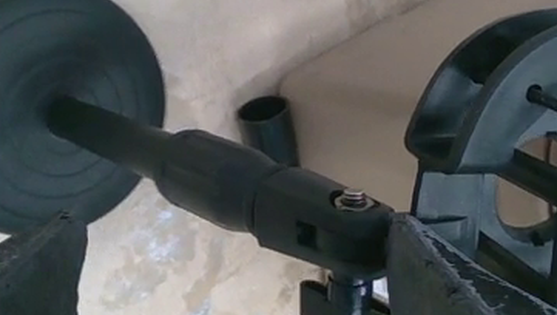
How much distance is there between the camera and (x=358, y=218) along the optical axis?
0.160m

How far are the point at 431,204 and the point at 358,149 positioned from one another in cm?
17.4

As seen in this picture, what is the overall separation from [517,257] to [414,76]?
0.528ft

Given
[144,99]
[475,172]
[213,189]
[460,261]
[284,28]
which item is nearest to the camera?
[460,261]

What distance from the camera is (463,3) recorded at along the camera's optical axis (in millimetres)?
405

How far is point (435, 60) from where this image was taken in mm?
327

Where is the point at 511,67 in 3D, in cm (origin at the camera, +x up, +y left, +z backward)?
(2.0, -5.2, -14.7)

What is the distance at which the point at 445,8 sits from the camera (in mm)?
406

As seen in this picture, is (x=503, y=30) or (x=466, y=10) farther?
(x=466, y=10)

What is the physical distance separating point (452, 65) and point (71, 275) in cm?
10.2

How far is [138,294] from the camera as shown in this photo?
0.343 m

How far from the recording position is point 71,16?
273mm

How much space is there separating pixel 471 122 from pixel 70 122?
168 mm

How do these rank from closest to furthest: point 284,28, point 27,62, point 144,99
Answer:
point 27,62, point 144,99, point 284,28

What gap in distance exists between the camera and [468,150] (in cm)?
15.1

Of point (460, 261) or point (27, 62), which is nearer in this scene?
point (460, 261)

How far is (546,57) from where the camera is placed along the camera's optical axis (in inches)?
5.82

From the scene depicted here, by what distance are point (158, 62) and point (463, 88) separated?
179 mm

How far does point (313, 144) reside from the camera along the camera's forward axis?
36.3 cm

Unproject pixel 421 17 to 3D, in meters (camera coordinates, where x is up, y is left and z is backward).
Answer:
(0.085, -0.087, -0.400)

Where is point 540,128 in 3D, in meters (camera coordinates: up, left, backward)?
(0.007, -0.060, -0.152)

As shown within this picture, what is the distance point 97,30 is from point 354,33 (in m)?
0.182

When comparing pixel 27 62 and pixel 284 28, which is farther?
pixel 284 28
